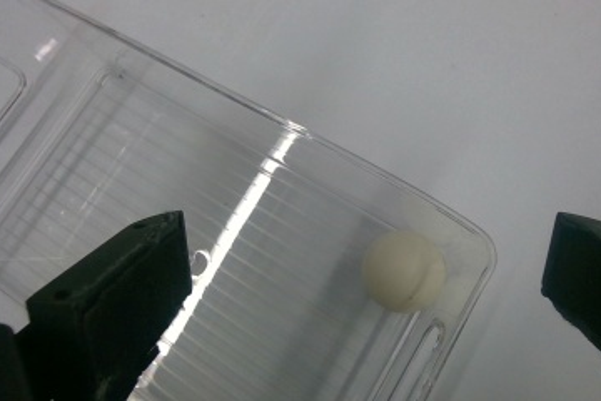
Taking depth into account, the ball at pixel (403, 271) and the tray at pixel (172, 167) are 16 centimeters apart.
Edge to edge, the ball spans 4 centimeters.
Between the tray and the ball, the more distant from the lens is the tray.
